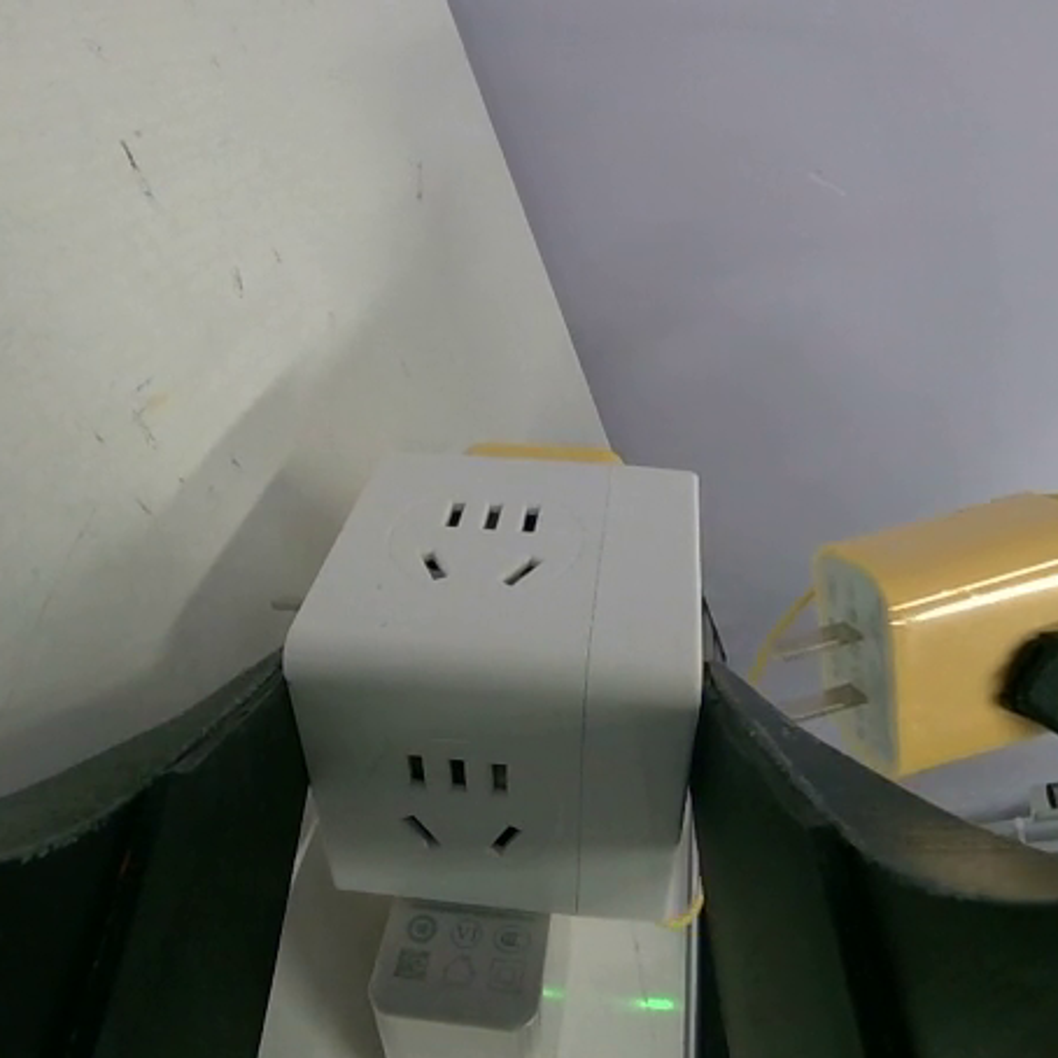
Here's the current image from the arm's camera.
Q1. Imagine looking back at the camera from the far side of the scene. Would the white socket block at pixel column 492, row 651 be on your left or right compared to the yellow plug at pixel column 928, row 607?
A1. right

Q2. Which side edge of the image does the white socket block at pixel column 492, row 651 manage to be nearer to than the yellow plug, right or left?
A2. left

